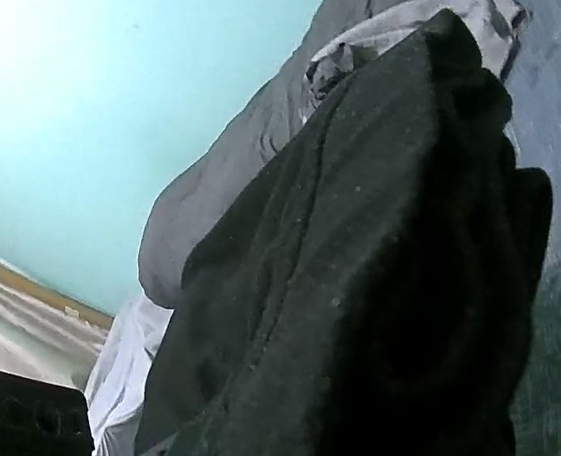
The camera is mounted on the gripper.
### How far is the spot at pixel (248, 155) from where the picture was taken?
110.8 cm.

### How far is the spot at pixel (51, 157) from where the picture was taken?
163.3 cm.

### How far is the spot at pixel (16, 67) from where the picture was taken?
140.8 cm.

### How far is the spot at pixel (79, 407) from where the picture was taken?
26.7 cm.

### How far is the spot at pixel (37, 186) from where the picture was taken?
175.2 cm.

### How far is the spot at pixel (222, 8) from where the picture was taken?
114.4 cm.

